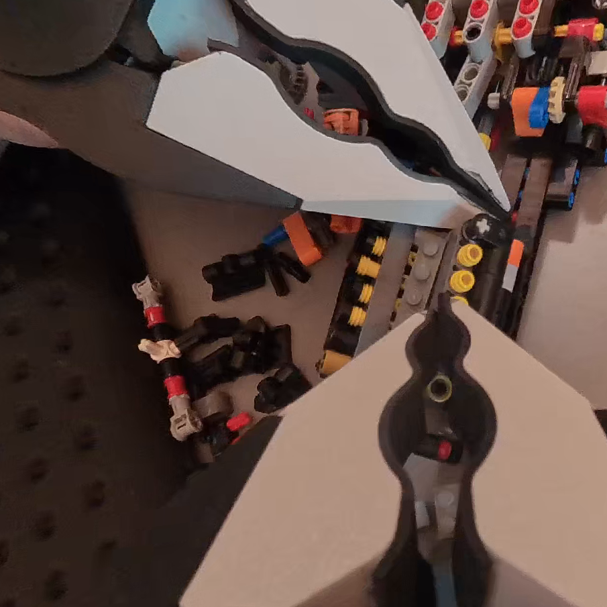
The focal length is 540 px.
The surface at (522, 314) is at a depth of 16.9 centimeters.
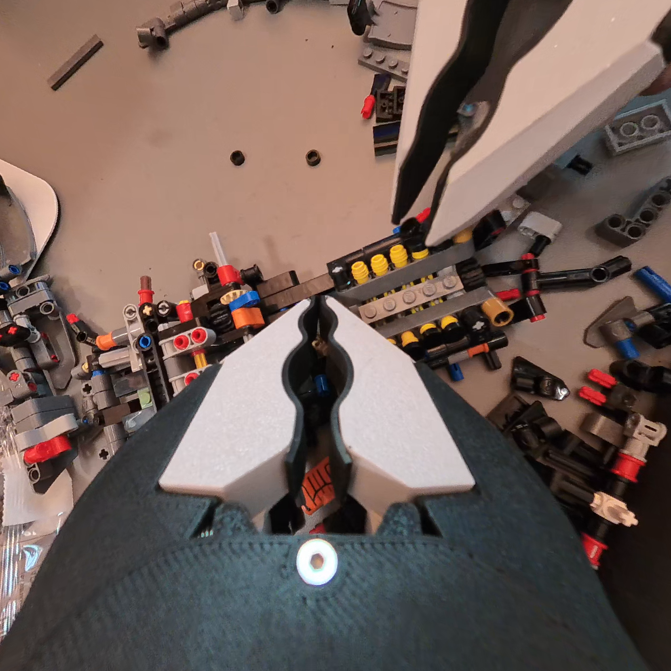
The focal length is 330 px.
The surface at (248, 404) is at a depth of 8.0 centimeters.
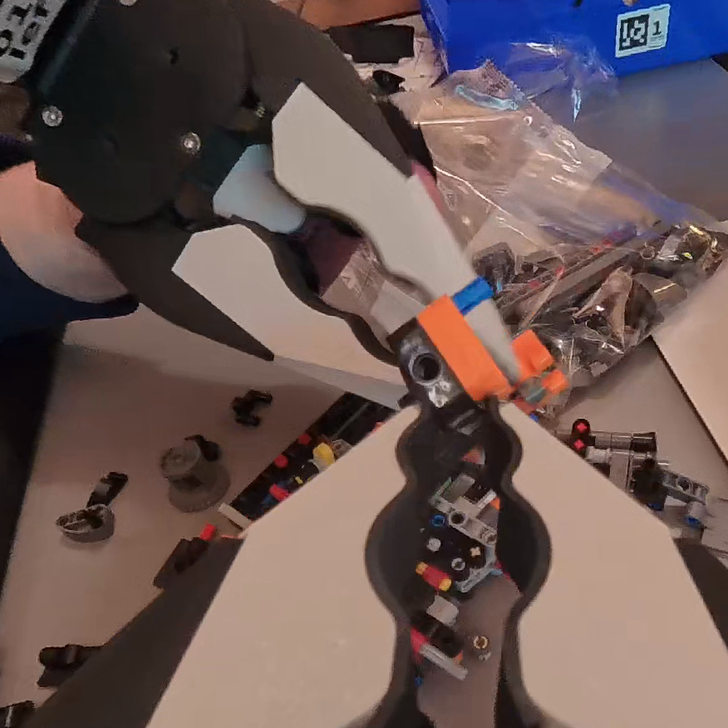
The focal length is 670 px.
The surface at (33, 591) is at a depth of 30.7 centimeters.
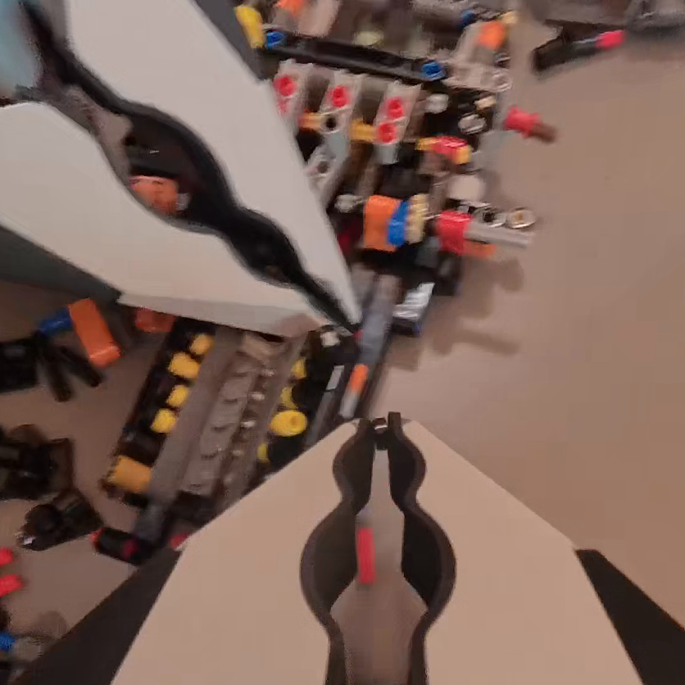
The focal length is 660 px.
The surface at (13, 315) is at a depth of 22.4 centimeters.
